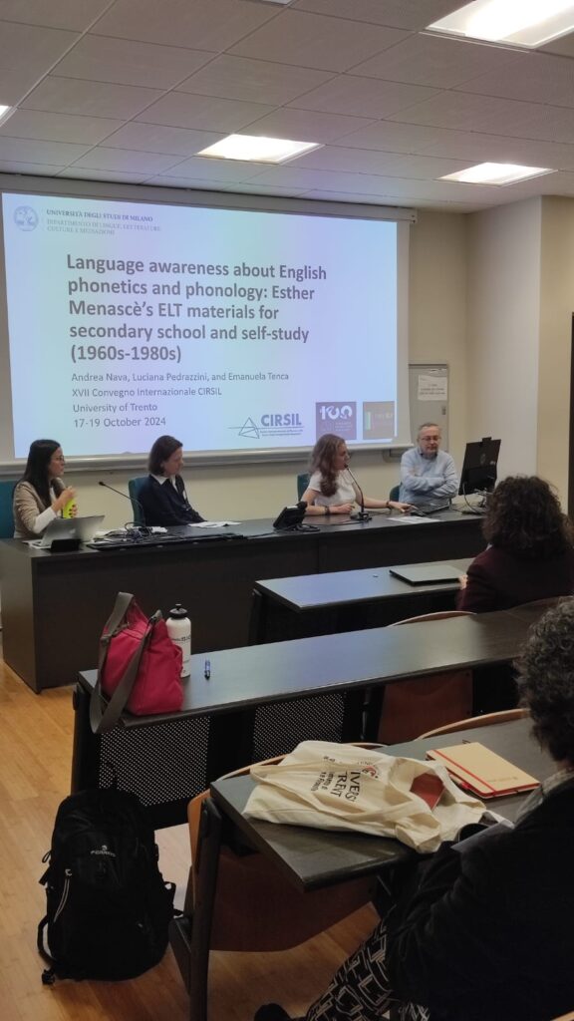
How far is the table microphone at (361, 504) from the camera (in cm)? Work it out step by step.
Edge pixels: (352, 471), (359, 521)
Real span across the line of sight ~ 29.2 cm
Apparent span = sqrt((359 - 352)**2 + (521 - 471)**2) = 50 px
Focal length ~ 900 px
Distance = focal length * real span / apparent span = 900 * 29.2 / 50 = 525.6 cm
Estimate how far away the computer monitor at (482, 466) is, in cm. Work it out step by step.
Edge pixels: (484, 437), (476, 493)
Real span across the line of sight ~ 35.1 cm
Apparent span = sqrt((484 - 476)**2 + (493 - 437)**2) = 57 px
Distance = focal length * real span / apparent span = 900 * 35.1 / 57 = 554.2 cm
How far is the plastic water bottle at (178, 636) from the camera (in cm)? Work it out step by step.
Edge pixels: (170, 609), (189, 676)
Real span across the line of sight ~ 17.6 cm
Apparent span = sqrt((189 - 170)**2 + (676 - 609)**2) = 70 px
Distance = focal length * real span / apparent span = 900 * 17.6 / 70 = 226.3 cm
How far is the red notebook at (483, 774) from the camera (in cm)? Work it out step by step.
Edge pixels: (428, 752), (538, 784)
Real span across the line of sight ~ 22.0 cm
Apparent span = sqrt((538 - 428)**2 + (784 - 752)**2) = 115 px
Distance = focal length * real span / apparent span = 900 * 22.0 / 115 = 172.2 cm
